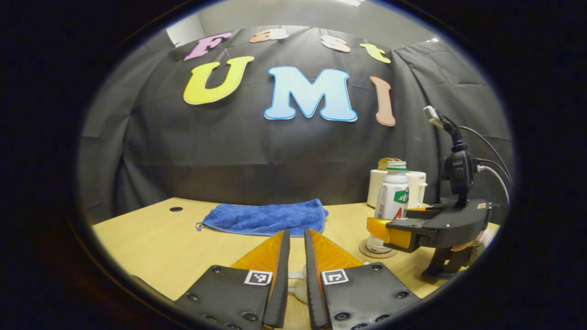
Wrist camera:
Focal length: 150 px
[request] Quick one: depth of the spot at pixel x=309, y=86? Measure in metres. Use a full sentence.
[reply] In this image, the depth of the spot at pixel x=309, y=86 is roughly 0.577 m.
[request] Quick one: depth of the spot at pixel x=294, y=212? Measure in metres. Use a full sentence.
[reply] In this image, the depth of the spot at pixel x=294, y=212 is roughly 0.419 m.
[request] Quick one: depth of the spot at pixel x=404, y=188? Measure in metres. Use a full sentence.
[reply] In this image, the depth of the spot at pixel x=404, y=188 is roughly 0.183 m.
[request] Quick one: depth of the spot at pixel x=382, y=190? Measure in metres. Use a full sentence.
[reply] In this image, the depth of the spot at pixel x=382, y=190 is roughly 0.210 m.
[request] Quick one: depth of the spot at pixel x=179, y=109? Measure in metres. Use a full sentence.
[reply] In this image, the depth of the spot at pixel x=179, y=109 is roughly 0.475 m.
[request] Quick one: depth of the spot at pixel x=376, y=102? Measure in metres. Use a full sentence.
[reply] In this image, the depth of the spot at pixel x=376, y=102 is roughly 0.617 m.
